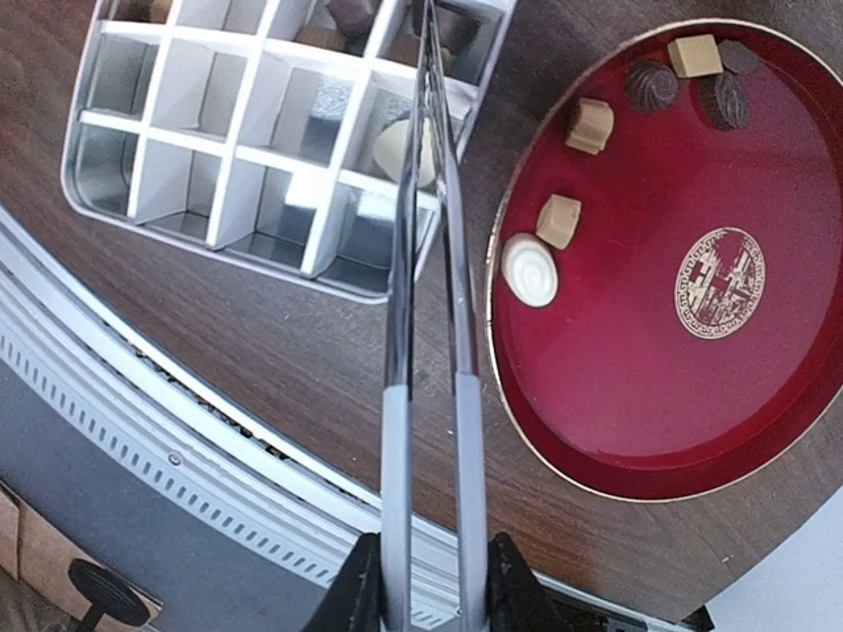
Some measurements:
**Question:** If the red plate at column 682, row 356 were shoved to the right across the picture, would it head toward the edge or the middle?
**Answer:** the edge

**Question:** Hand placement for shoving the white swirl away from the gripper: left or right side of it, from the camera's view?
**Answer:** left

